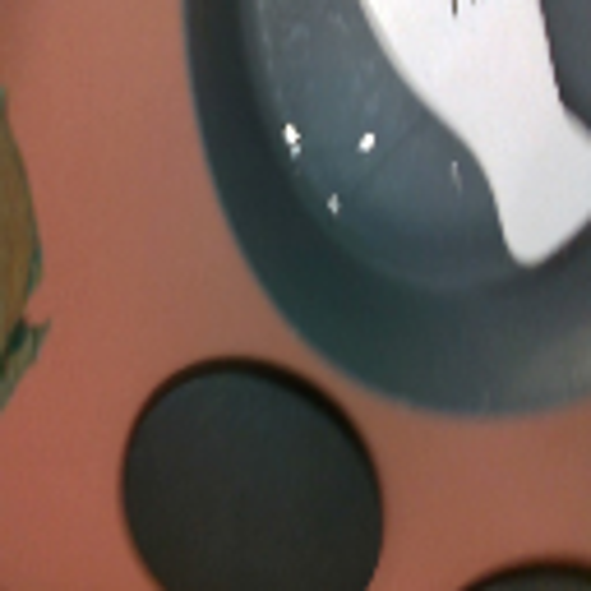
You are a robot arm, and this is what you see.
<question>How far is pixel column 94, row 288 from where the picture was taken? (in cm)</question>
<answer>19 cm</answer>
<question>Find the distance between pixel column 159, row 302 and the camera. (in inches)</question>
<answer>7 in</answer>
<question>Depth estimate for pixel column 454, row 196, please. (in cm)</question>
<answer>17 cm</answer>
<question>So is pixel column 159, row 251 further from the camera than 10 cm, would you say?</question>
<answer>Yep</answer>
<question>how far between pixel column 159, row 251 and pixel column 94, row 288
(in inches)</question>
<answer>1 in</answer>
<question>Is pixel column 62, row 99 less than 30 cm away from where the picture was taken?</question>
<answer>Yep</answer>
